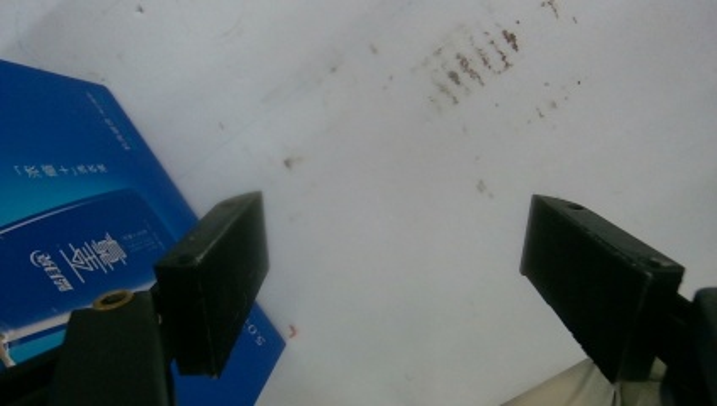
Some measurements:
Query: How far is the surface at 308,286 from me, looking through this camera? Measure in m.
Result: The surface at 308,286 sits about 0.289 m away.
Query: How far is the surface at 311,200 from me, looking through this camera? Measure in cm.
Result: About 27.8 cm from the camera.
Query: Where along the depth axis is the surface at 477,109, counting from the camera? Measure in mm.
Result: I'd say 260 mm.
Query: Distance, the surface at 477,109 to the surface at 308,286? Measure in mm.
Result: About 184 mm.
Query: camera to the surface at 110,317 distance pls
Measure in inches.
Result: About 2.4 in.
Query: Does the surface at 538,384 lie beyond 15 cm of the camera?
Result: yes
